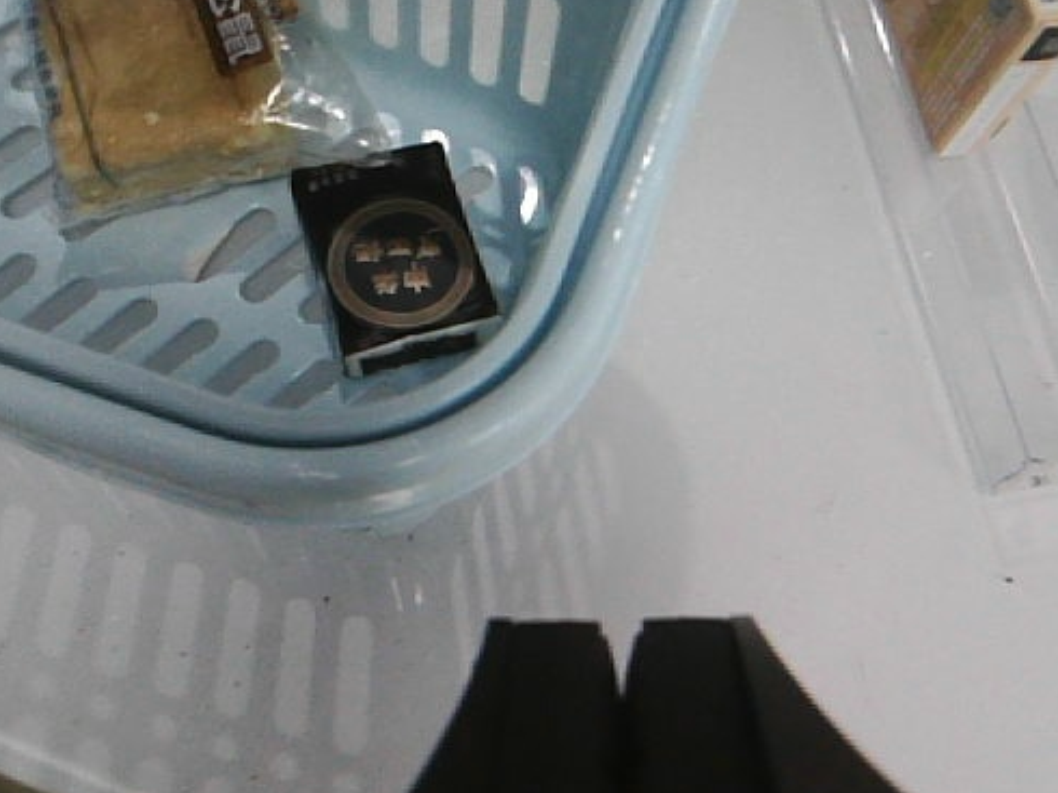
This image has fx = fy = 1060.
the small black tissue packet width across ... 54mm.
line length the small black tissue packet at (396, 260) to the small carton at (977, 18) ... 235mm.
the small black tissue packet distance from lens ... 366mm.
